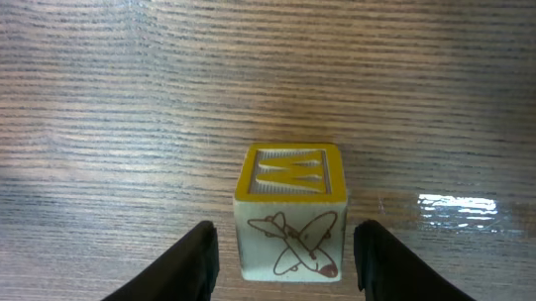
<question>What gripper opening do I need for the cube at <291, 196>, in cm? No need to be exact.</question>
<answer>3 centimeters</answer>
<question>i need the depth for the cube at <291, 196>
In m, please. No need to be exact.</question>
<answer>0.08 meters</answer>
